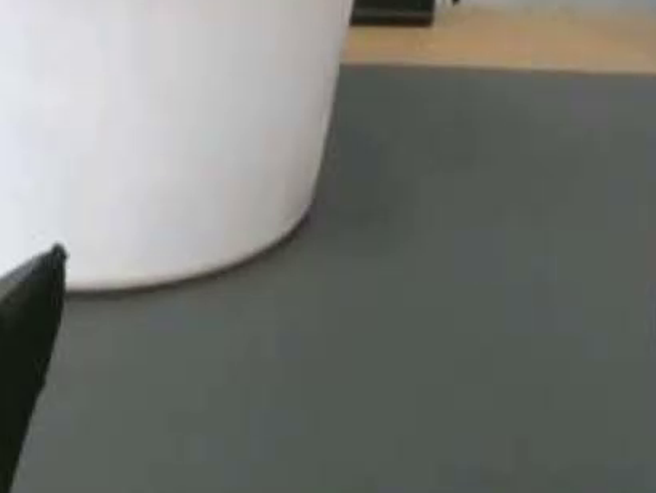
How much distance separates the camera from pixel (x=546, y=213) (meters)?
0.365
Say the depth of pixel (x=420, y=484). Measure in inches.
8.1
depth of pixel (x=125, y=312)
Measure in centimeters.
26.7
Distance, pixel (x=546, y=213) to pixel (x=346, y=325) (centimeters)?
13.8
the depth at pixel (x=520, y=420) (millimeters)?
235
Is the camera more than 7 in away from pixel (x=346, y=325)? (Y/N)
Y
